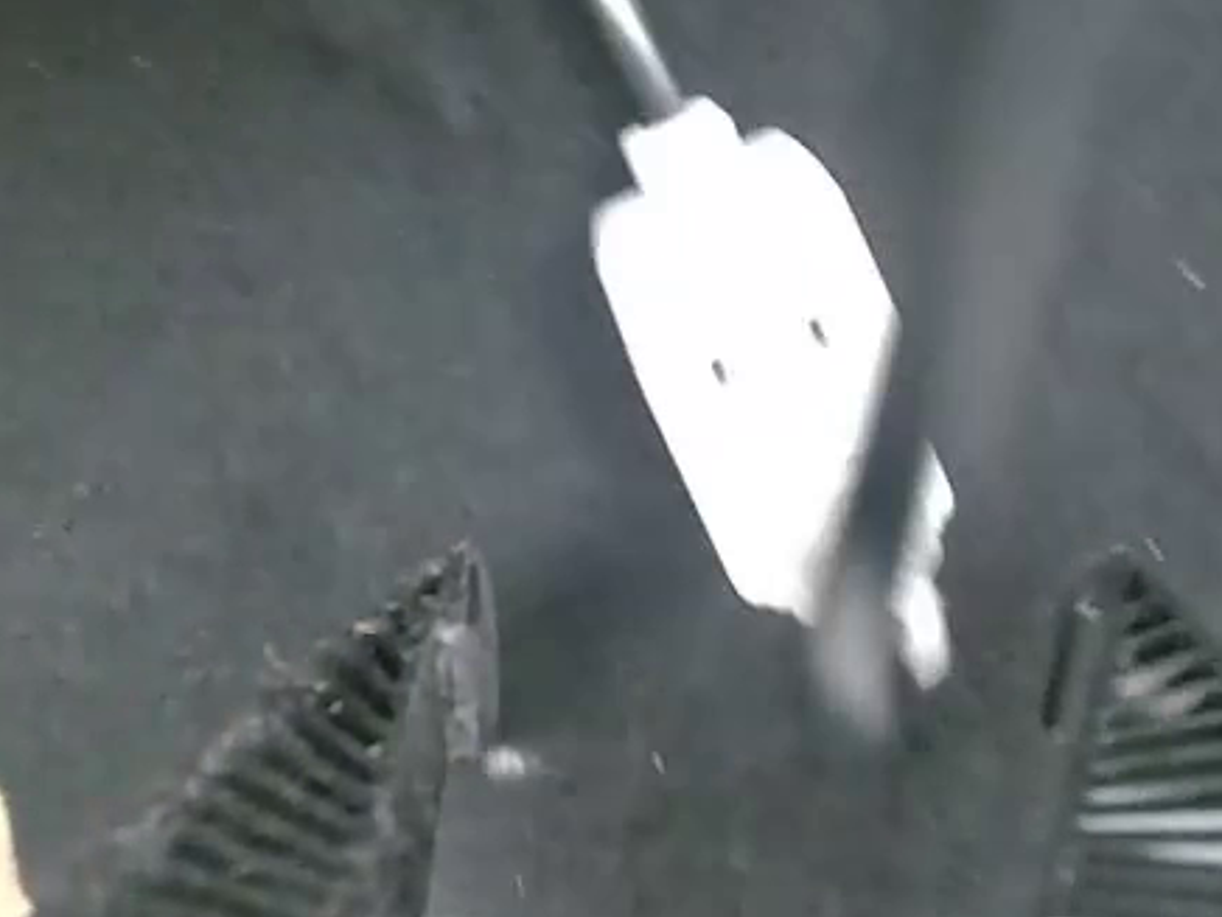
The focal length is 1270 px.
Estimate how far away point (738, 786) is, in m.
0.191
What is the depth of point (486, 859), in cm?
19.4
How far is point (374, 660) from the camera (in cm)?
11.1
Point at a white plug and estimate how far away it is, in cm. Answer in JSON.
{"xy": [749, 298], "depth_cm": 15.8}
